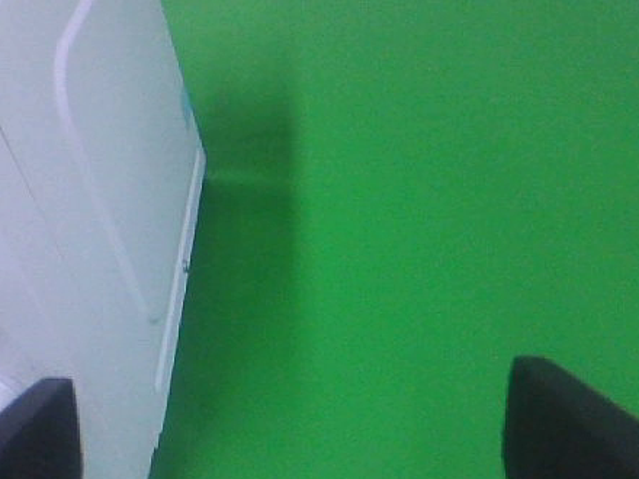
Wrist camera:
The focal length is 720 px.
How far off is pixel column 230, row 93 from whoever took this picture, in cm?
66.0 centimetres
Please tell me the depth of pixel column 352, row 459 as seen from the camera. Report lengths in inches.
15.2 inches
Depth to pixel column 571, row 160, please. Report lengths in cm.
54.2 centimetres
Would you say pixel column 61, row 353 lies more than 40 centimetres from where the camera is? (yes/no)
no
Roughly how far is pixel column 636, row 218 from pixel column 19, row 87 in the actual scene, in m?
0.394 metres
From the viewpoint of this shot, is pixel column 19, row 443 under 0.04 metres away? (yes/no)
no
